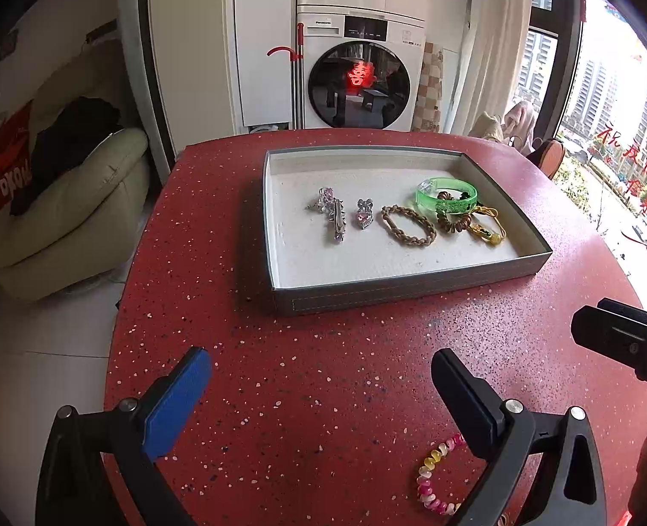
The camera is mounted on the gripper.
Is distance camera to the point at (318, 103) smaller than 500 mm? No
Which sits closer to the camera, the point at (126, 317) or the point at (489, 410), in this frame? It's the point at (489, 410).
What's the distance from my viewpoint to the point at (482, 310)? Its depth is about 203 mm.
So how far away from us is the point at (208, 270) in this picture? About 226 mm.
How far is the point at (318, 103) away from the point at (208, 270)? Straight line: 1138 mm.
